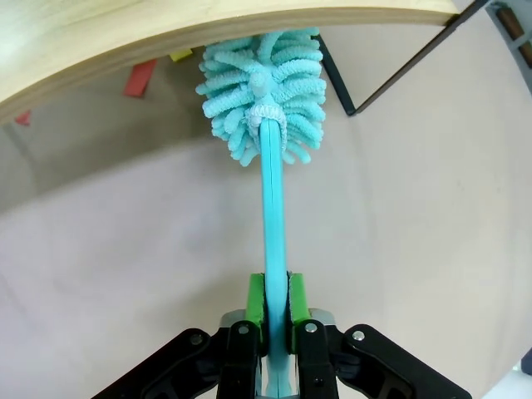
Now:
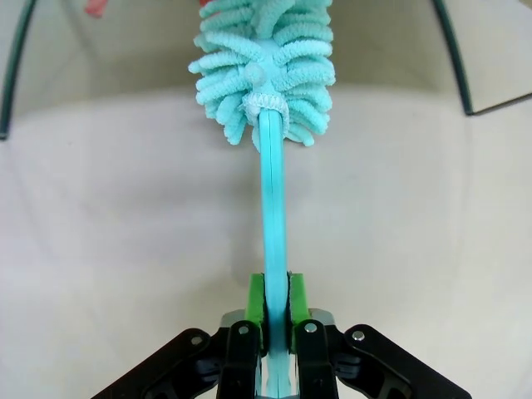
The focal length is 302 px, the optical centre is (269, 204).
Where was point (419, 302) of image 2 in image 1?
[349, 291]
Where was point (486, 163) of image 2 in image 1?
[381, 150]
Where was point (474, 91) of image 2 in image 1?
[353, 91]
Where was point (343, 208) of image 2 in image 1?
[251, 231]
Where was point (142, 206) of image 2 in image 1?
[96, 272]
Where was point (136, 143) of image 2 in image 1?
[79, 224]
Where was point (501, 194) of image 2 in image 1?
[406, 173]
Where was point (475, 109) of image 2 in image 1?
[357, 106]
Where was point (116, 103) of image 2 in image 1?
[56, 196]
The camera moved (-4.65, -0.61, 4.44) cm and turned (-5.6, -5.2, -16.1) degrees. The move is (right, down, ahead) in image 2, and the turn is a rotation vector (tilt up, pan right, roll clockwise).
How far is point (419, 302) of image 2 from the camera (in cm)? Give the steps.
Same point in image 1: (349, 291)
Lens distortion: too large to triangulate
Estimated depth ~ 21.5 cm
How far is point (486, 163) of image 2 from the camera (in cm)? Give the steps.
Same point in image 1: (381, 150)
Lens distortion: too large to triangulate
Estimated depth ~ 22.2 cm
